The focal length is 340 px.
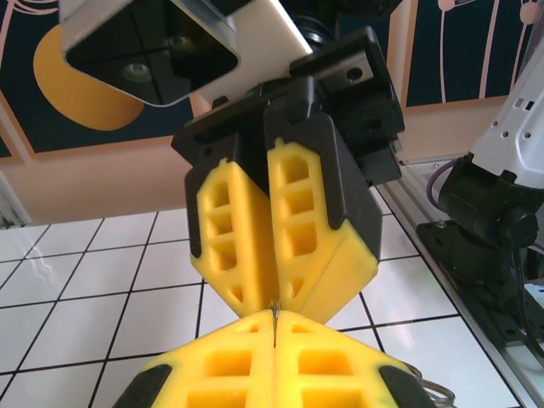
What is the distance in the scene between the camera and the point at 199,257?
4.92 inches

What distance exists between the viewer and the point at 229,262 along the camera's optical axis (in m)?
0.126

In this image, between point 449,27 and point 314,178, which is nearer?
point 314,178

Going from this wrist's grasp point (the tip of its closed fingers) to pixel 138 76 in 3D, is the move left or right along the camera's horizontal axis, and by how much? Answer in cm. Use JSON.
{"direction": "left", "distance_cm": 4.4}

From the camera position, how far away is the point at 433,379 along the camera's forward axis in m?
0.319

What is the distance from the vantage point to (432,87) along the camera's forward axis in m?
0.609

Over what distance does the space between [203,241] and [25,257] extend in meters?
0.559

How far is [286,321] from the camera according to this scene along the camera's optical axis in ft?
0.274

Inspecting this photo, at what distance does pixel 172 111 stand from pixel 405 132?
44.3 cm

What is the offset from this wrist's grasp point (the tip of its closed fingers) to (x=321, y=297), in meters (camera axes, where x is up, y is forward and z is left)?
(0.005, 0.012, -0.015)

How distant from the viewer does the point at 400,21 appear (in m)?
0.548

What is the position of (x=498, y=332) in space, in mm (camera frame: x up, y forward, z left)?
(-131, 344, -236)

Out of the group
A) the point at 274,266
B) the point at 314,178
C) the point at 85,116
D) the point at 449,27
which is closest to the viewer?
the point at 314,178

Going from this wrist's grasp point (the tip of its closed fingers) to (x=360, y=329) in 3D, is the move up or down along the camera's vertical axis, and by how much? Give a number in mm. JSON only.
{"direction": "down", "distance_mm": 103}

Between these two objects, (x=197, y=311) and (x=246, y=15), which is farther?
(x=197, y=311)

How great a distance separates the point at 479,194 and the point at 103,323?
0.453 m

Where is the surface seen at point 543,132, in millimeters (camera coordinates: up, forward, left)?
(65, 295, -242)

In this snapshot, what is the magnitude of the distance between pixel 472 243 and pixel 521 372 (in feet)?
0.430

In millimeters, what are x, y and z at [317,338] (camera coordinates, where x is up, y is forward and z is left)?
(-30, 75, -11)

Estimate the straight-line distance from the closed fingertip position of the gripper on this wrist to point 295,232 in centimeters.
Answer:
3.0

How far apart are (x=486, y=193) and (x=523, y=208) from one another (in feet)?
0.109

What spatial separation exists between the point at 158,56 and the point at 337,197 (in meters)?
0.070

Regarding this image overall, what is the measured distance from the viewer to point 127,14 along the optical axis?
8.9 cm

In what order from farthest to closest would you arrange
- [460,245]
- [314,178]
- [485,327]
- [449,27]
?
[449,27], [460,245], [485,327], [314,178]

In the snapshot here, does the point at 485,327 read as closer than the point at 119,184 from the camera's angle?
Yes

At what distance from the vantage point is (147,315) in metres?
0.418

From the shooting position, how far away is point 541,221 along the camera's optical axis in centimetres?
33.7
